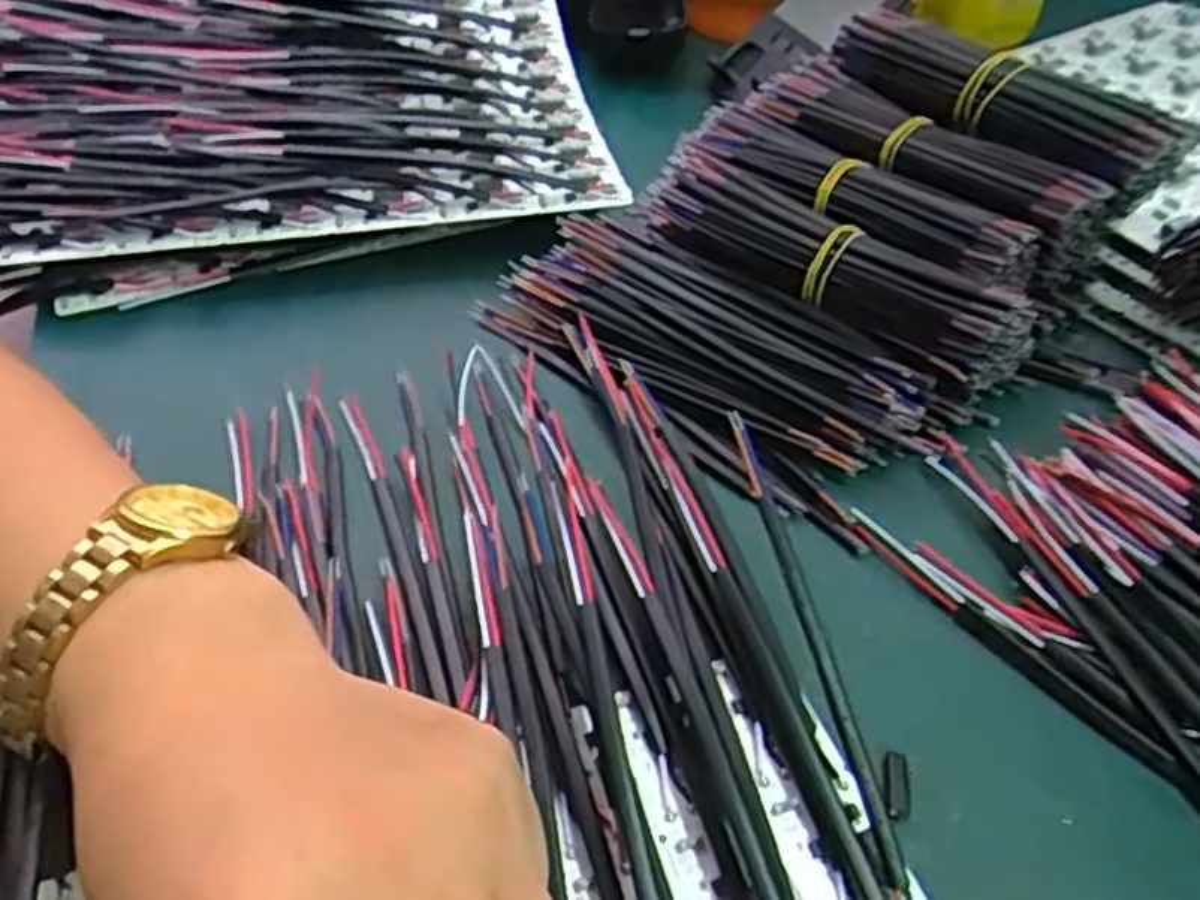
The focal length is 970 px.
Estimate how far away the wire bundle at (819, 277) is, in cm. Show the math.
Endpoints: (654, 191), (1022, 357)
Real size ≈ 14.7 cm
Size in the image = √((1022 - 654)² + (357 - 191)²) = 404 px
Distance = focal length × real size / size in the image = 970 × 14.7 / 404 = 35.3 cm
